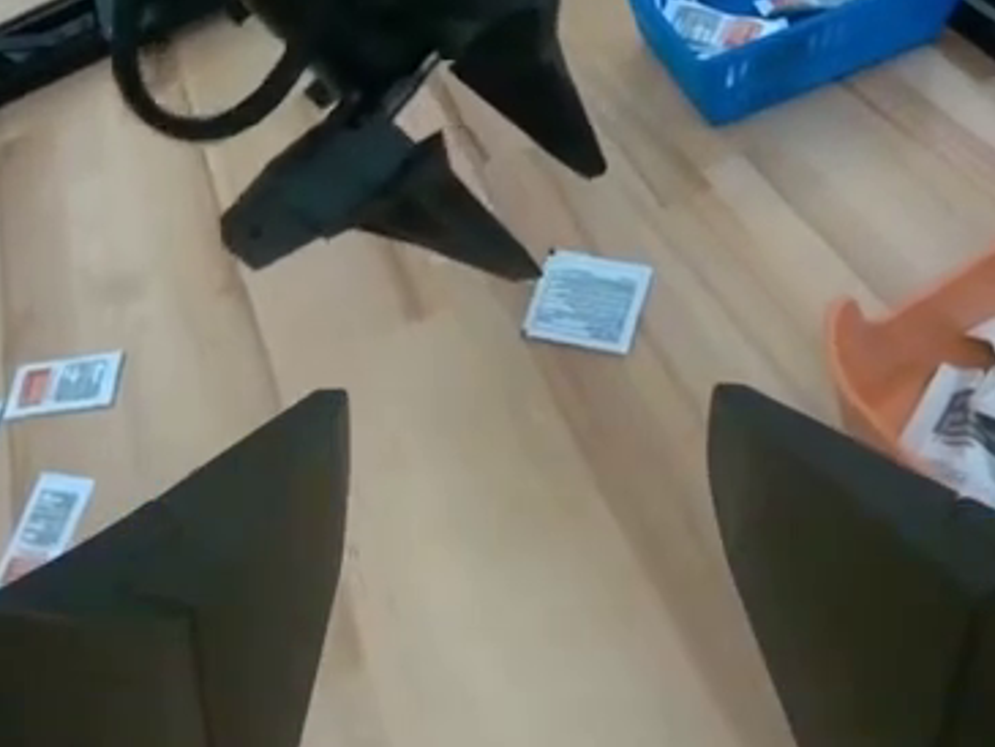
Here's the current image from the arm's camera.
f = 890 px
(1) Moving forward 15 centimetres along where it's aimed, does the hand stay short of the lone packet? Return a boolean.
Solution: True
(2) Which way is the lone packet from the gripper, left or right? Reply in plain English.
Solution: Pretty sure it's right.
